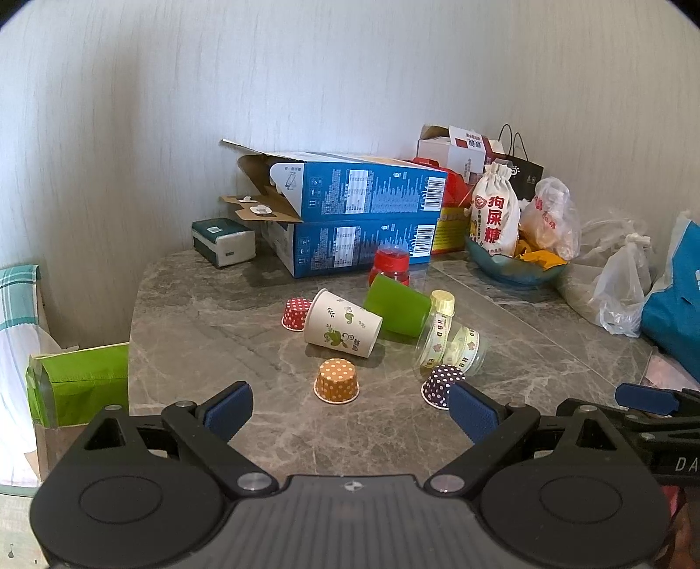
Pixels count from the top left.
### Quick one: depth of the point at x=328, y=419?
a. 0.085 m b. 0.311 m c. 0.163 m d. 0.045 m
b

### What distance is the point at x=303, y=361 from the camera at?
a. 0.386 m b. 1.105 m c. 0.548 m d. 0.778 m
a

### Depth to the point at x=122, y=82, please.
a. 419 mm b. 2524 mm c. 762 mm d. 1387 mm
a

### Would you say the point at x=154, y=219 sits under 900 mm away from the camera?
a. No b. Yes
b

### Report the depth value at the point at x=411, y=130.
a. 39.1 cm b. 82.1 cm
b

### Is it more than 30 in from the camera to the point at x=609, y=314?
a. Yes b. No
b

